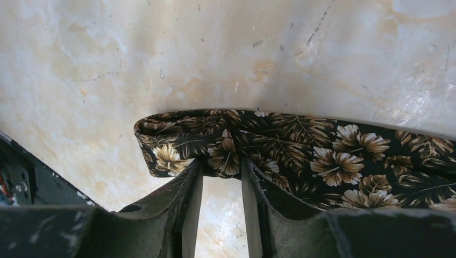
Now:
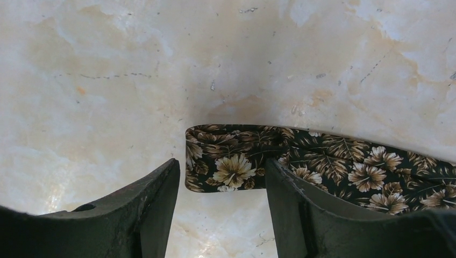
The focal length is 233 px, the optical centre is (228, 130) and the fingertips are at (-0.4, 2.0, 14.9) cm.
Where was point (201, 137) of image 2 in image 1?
[146, 126]
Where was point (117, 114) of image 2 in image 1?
[106, 108]
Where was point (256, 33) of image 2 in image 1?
[183, 12]
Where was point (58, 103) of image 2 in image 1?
[74, 104]
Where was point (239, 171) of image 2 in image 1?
[172, 160]
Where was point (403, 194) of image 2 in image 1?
[393, 193]
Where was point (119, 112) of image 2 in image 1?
[107, 106]
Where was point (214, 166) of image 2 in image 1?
[154, 155]
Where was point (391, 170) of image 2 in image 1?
[377, 157]
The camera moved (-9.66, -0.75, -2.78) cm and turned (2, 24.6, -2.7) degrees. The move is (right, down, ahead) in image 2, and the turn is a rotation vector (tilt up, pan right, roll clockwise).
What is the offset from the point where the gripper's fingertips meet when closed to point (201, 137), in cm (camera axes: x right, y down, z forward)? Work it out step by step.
Same point in image 1: (146, 126)
Lens distortion: small
With the camera's turn undone = (146, 126) rotated by (-2, -24.6, 2.7) degrees = (3, 126)
Shift in x = 3 - 201 = -198 px
Pixels from centre = 3 - 228 = -225 px
Depth = (focal length * move right - pixels from centre * move ahead) / shift = (233 * (-9.66) - (-225) * (-2.78)) / (-198) = (-2250.78 - 625.5) / (-198) = -2876.28 / (-198) = 14.5 cm
Right of the camera = (x - centre x) * depth / focal length = (201 - 228) * 14.5 / 233 = -1.7 cm
Down from the camera = (y - centre y) * depth / focal length = (137 - 130) * 14.5 / 233 = 0.4 cm
Offset = (right, down, depth) - fingertips = (-1.7, 0.4, 14.5) - (-0.4, 2.0, 14.9) = (-1.3, -1.6, -0.4) cm
Is that point where the fingertips would close? maybe
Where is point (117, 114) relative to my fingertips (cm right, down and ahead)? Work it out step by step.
Same point in image 1: (106, 108)
Lens distortion: small
With the camera's turn undone = (106, 108) rotated by (-2, -24.6, 2.7) degrees = (-70, 97)
Shift in x = -70 - 117 = -187 px
Pixels from centre = -70 - 228 = -298 px
Depth = (focal length * move right - pixels from centre * move ahead) / shift = (233 * (-9.66) - (-298) * (-2.78)) / (-187) = (-2250.78 - 828.44) / (-187) = -3079.22 / (-187) = 16.5 cm
Right of the camera = (x - centre x) * depth / focal length = (117 - 228) * 16.5 / 233 = -7.9 cm
Down from the camera = (y - centre y) * depth / focal length = (114 - 130) * 16.5 / 233 = -1.1 cm
Offset = (right, down, depth) - fingertips = (-7.9, -1.1, 16.5) - (-0.4, 2.0, 14.9) = (-7.5, -3.1, 1.6) cm
Is that point where the fingertips would close? no
